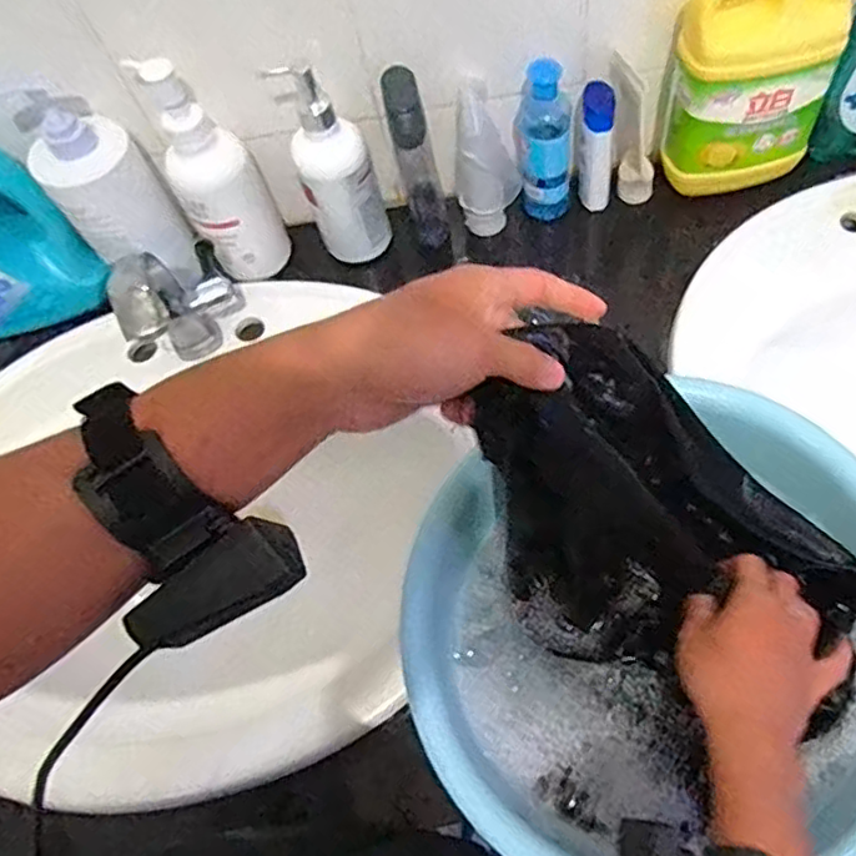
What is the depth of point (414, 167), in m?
0.68
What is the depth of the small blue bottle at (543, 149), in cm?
70.5
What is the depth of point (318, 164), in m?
0.65
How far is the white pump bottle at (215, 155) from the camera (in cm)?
65.9
